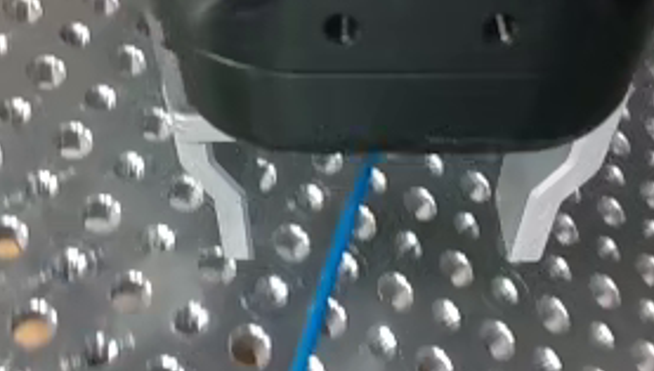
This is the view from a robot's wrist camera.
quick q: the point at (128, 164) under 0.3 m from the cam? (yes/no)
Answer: Yes
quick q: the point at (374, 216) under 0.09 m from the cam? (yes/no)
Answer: No
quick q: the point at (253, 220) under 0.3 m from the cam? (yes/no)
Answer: Yes
